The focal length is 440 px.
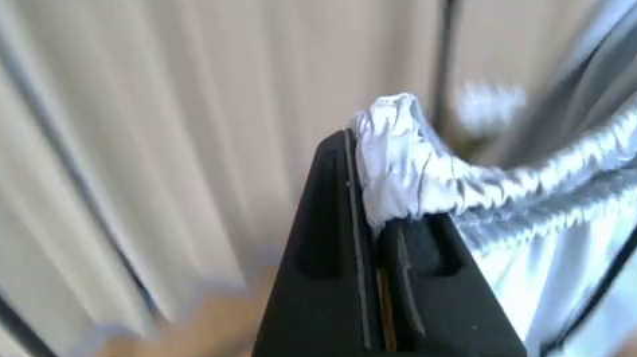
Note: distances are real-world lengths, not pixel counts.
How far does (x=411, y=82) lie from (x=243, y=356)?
0.772 metres

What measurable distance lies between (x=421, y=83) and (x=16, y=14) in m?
0.812

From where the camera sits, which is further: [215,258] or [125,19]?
[215,258]

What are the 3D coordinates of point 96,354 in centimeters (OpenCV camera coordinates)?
(-53.7, 42.6, 106.8)

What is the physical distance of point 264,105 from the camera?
0.878 meters

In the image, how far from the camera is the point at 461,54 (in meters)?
1.069

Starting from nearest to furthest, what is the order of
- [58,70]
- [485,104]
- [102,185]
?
1. [58,70]
2. [102,185]
3. [485,104]

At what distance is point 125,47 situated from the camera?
0.717 meters

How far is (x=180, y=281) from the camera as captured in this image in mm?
1110

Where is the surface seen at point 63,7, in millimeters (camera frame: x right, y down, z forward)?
(-391, -264, 663)

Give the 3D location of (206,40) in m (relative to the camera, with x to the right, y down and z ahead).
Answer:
(-0.207, -0.254, 0.798)

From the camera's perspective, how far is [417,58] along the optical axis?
1006mm

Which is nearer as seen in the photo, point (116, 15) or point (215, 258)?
point (116, 15)

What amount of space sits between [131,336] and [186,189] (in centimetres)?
44.1

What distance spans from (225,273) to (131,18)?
0.678 meters

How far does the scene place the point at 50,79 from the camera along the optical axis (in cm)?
66.2

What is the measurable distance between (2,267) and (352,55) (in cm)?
80.4

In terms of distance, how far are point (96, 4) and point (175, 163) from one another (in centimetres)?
32.6

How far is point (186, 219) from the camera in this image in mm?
1004

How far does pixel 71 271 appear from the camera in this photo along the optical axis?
3.162 feet

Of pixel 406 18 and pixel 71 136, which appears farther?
pixel 406 18

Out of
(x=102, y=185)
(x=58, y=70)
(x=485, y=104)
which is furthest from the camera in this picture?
(x=485, y=104)

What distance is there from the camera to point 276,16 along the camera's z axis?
0.802m
